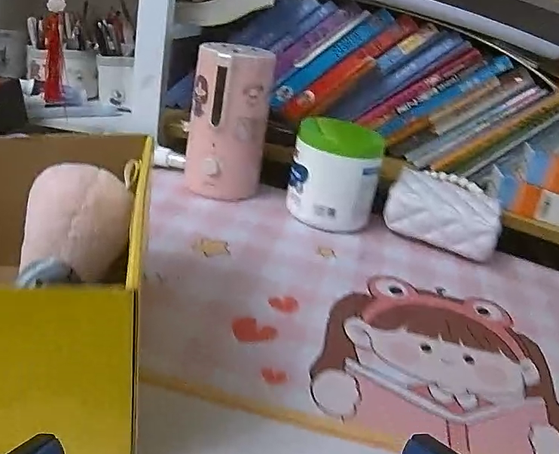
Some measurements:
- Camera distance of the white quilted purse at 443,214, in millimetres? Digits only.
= 573
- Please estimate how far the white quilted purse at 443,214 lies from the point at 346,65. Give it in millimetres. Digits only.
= 240
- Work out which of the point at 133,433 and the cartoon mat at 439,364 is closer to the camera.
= point at 133,433
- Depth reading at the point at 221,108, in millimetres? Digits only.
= 571
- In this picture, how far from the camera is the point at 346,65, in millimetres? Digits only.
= 694
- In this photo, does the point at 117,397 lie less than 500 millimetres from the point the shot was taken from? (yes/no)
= Yes
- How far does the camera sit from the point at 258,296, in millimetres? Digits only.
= 455
